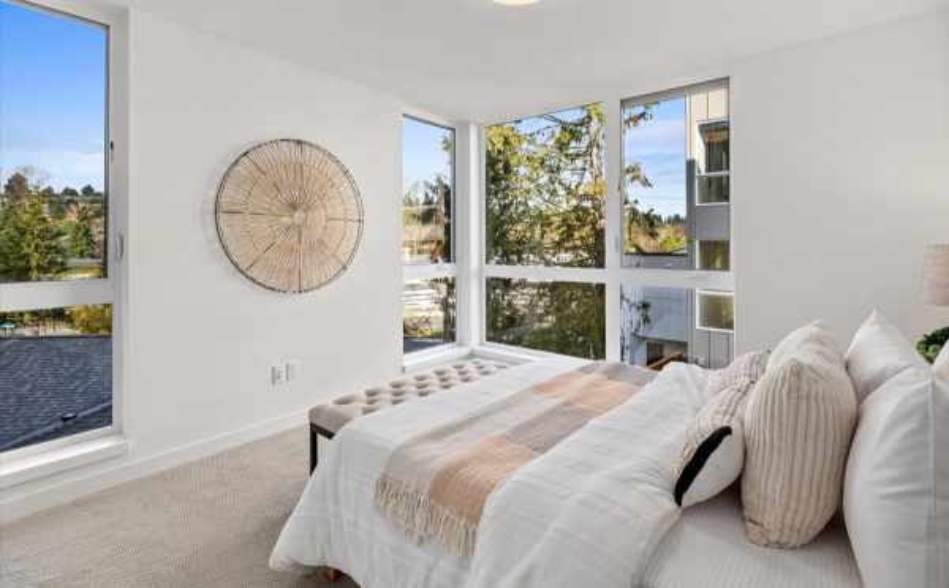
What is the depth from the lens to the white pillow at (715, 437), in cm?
125.6
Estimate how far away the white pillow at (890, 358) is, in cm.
146.3
